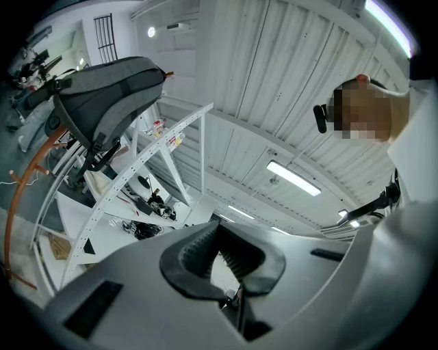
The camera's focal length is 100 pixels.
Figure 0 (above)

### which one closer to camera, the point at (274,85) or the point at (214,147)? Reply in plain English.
The nearer to the camera, of the point at (274,85) and the point at (214,147), is the point at (274,85).

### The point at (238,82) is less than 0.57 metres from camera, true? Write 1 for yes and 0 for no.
0

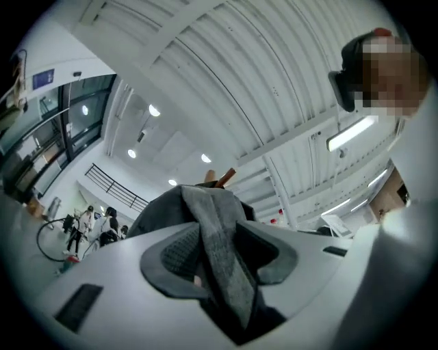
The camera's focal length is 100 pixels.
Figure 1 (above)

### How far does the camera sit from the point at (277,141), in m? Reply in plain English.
The point at (277,141) appears at a camera distance of 1.48 metres.

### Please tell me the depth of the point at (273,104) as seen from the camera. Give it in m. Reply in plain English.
Measured from the camera, the point at (273,104) is 1.14 metres away.

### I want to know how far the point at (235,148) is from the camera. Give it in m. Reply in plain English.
The estimated depth of the point at (235,148) from the camera is 1.67 metres.

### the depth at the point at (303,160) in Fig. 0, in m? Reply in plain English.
The estimated depth of the point at (303,160) in Fig. 0 from the camera is 1.58 metres.

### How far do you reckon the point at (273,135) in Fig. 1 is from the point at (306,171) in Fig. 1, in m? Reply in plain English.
The vector from the point at (273,135) in Fig. 1 to the point at (306,171) in Fig. 1 has a length of 1.41 metres.

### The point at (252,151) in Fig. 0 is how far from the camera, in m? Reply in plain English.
Along the camera's viewing axis, the point at (252,151) in Fig. 0 is 2.23 metres out.

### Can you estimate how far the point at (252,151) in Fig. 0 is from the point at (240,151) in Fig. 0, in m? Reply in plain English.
The point at (252,151) in Fig. 0 lies at a distance from the point at (240,151) in Fig. 0 of about 0.33 metres.

